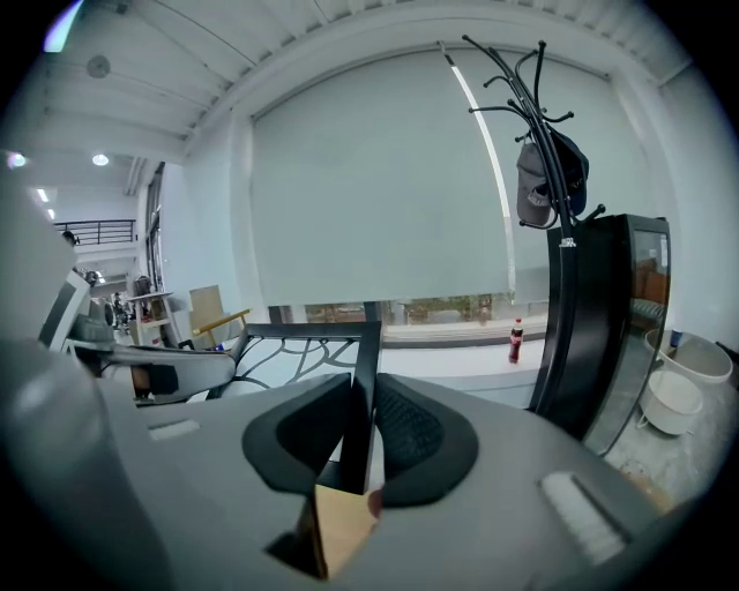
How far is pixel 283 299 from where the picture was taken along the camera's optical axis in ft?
3.938

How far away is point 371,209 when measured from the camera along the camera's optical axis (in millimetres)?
912

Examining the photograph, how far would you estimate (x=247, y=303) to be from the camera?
114.9 cm

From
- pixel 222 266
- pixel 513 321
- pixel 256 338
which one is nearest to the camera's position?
pixel 256 338

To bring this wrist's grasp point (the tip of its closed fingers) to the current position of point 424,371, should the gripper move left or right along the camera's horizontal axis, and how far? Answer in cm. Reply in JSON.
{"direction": "right", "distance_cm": 30.2}

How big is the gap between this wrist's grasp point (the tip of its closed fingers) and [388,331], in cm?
107.7

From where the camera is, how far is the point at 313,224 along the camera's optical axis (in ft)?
3.372

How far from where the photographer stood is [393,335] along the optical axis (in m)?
1.132

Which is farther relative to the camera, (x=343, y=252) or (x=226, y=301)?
(x=226, y=301)

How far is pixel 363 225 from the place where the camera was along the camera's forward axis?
0.940m

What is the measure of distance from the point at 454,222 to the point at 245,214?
1.430m

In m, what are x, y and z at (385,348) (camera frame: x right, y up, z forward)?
(0.123, -0.396, 1.107)

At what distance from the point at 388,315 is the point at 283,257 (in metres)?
0.818

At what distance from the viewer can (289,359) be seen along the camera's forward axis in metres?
0.134

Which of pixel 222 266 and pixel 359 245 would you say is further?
pixel 222 266

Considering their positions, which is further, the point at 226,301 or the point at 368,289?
the point at 226,301

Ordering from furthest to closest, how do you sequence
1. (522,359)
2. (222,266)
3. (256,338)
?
(222,266) > (522,359) > (256,338)

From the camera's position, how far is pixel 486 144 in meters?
0.661

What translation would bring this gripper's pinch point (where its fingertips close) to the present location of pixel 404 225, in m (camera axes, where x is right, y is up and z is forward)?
(0.208, 0.379, 0.770)

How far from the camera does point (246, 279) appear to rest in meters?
1.149

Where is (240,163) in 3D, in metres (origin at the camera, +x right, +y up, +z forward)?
(-0.998, 0.991, 1.033)

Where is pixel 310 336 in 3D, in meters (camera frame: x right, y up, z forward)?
(-0.047, -0.041, 0.140)

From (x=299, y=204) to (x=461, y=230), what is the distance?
97.5 centimetres

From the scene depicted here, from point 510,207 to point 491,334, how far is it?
0.732 meters

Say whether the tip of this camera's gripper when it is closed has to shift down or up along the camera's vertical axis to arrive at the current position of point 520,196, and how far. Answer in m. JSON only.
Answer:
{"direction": "up", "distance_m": 0.347}

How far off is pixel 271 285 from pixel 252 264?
23.1 cm

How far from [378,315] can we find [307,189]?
2.996 feet
